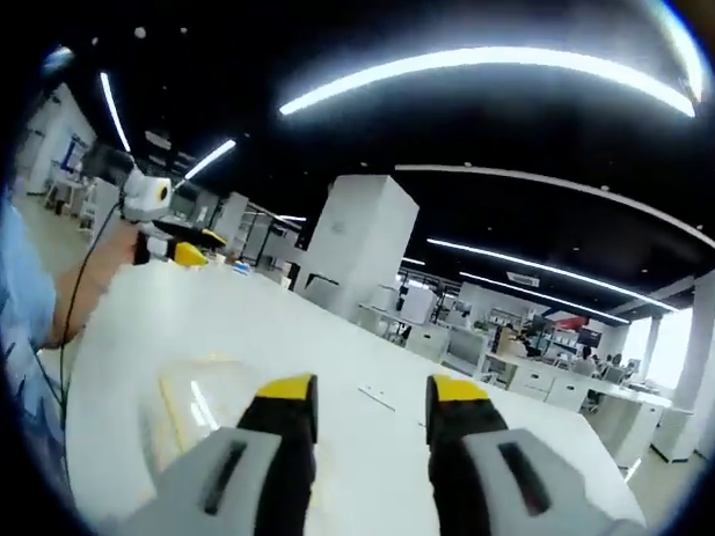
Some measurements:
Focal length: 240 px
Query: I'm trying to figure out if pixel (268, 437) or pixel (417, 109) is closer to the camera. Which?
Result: pixel (268, 437)
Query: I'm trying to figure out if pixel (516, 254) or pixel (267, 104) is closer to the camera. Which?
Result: pixel (267, 104)
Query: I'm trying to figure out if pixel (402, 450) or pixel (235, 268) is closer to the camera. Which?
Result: pixel (402, 450)
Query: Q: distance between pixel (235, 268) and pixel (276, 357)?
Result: 4.5 ft
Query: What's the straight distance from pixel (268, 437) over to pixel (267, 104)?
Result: 11.8 ft
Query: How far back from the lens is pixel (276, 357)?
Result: 1.8 ft
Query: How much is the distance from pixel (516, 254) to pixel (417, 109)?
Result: 11.1 ft
